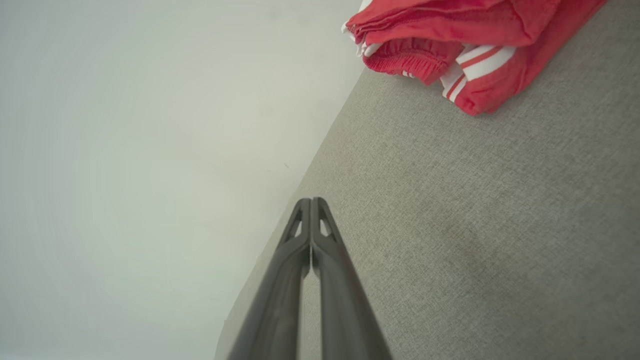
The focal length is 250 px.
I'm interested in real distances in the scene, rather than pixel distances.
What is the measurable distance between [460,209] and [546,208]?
0.05 metres

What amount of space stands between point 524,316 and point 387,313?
0.09m

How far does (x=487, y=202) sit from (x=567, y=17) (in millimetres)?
116

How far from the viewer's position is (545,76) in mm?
151

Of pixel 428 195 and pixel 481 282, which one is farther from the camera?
pixel 428 195

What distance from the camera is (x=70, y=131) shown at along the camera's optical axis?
0.44m

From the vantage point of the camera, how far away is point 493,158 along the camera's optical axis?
0.536 ft

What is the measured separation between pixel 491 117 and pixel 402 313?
160 millimetres

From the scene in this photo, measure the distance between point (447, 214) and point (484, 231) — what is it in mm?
29

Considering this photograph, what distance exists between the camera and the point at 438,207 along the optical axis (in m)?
0.19

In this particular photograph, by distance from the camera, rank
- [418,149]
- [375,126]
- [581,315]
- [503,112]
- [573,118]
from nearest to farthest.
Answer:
[581,315] < [573,118] < [503,112] < [418,149] < [375,126]

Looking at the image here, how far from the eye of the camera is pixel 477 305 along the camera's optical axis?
144mm

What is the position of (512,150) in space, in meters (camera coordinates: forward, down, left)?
(0.154, -0.031, -0.123)

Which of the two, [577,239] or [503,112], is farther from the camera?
[503,112]

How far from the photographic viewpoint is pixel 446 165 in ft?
0.64

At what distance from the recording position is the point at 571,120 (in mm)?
132

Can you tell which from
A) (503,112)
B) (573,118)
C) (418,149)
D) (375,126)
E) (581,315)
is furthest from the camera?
(375,126)

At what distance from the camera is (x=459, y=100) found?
0.573ft

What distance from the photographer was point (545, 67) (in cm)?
15.2

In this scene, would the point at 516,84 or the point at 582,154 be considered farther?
the point at 516,84

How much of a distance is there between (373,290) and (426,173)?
112 mm

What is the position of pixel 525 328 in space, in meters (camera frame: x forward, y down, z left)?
(0.122, 0.068, -0.106)

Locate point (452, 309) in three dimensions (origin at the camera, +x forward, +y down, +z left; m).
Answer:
(0.155, 0.072, -0.085)
